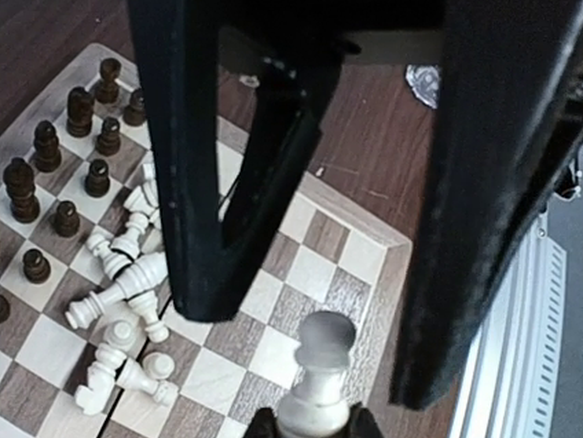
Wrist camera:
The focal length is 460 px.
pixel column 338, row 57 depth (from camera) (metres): 0.123
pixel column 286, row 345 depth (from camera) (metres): 0.279
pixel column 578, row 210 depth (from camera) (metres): 0.523
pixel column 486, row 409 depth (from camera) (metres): 0.351
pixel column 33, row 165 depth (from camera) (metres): 0.250
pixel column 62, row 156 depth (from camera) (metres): 0.260
